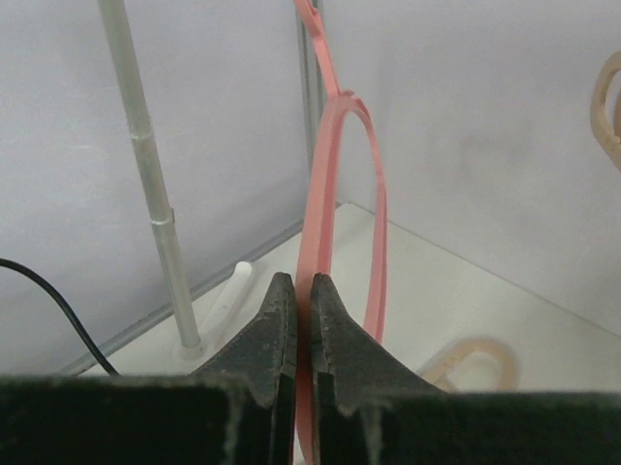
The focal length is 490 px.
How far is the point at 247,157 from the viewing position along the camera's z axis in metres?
0.844

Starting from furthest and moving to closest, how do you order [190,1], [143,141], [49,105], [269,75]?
[269,75]
[190,1]
[49,105]
[143,141]

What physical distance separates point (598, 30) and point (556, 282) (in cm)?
34.7

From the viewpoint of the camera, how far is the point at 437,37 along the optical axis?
2.174ft

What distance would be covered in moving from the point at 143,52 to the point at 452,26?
0.409 metres

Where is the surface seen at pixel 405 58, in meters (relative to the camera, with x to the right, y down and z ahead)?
(0.139, -0.256, 0.718)

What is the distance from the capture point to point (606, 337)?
2.177 ft

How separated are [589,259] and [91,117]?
0.680 metres

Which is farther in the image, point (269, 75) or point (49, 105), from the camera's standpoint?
point (269, 75)

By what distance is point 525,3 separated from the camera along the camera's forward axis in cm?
56.0

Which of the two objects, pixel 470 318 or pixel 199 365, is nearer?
pixel 199 365

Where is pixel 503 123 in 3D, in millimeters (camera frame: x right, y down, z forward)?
(257, -145, 651)

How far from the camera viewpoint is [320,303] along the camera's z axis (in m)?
0.115

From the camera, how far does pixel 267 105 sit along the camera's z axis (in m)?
0.829

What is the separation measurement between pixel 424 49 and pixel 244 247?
1.541 ft

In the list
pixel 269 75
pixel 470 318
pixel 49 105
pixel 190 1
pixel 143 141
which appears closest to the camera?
pixel 143 141

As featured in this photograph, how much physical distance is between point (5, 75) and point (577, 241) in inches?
28.79

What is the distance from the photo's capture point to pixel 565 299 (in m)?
0.710

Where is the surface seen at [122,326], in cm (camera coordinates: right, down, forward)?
(-30.6, 15.3, 80.0)

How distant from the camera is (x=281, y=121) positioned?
0.866 meters

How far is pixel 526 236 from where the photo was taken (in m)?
0.708

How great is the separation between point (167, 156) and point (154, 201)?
251 mm

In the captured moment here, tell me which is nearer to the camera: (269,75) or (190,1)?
(190,1)
